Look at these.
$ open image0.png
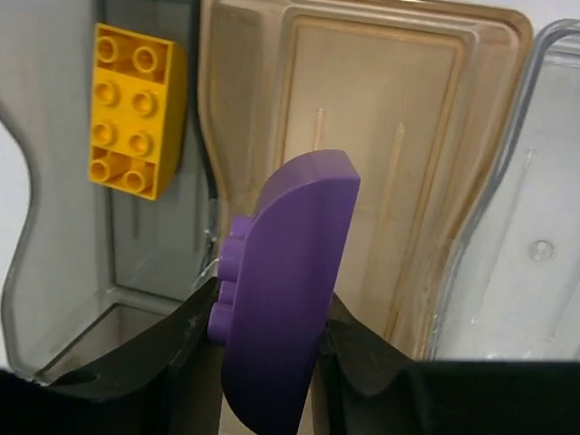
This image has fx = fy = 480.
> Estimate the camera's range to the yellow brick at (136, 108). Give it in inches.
7.3
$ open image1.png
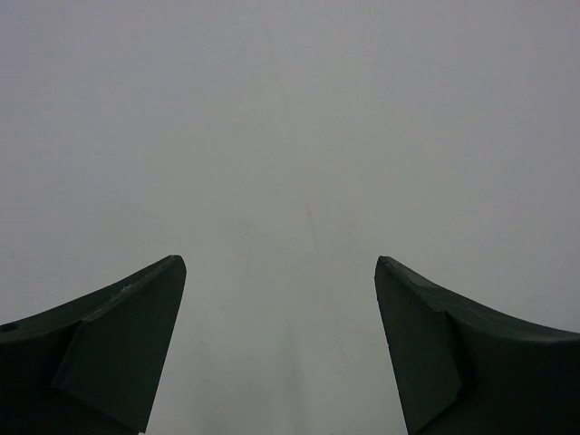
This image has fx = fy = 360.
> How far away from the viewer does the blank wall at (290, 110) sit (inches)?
13.2
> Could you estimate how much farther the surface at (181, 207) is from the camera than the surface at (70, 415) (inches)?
9.6
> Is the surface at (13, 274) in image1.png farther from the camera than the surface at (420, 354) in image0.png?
yes
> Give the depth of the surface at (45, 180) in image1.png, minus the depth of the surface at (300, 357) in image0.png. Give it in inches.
7.2
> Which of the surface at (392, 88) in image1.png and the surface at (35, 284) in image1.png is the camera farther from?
surface at (392, 88) in image1.png
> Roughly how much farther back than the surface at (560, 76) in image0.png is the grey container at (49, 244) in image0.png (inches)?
3.3
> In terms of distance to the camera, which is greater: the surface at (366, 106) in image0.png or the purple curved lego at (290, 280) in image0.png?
surface at (366, 106) in image0.png
